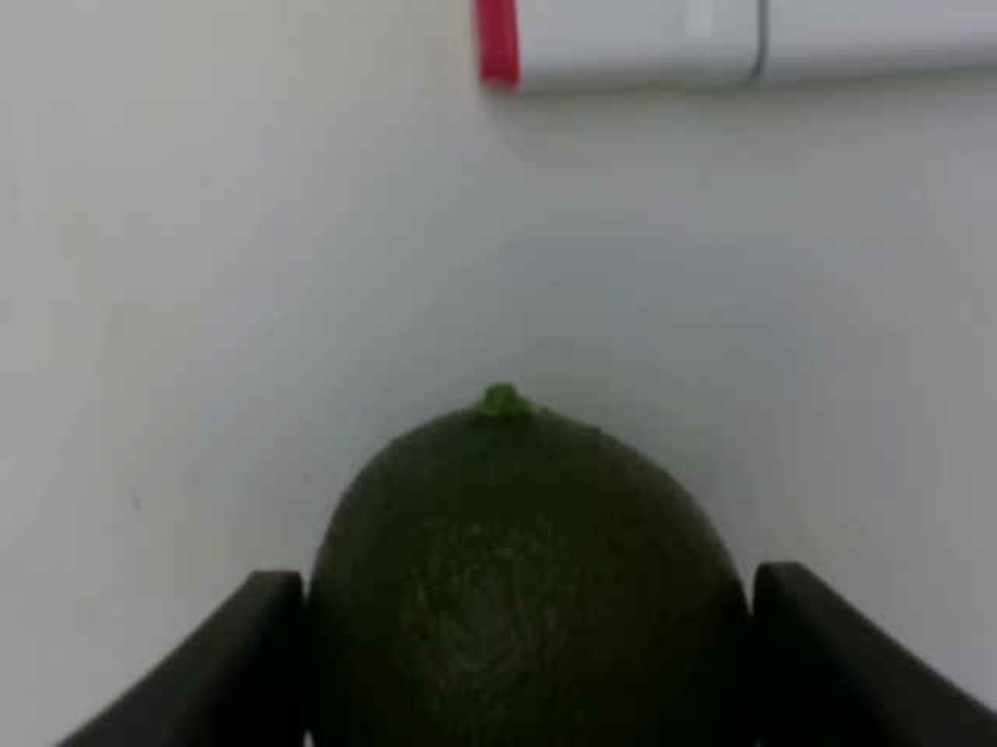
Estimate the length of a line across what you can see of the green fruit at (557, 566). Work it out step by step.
Actual span: about 4.9 cm
Edges: (317, 566), (732, 566)
Span in the image = 732 - 317 = 415 px
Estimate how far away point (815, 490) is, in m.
0.165
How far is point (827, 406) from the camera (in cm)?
16.1
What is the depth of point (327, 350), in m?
0.146
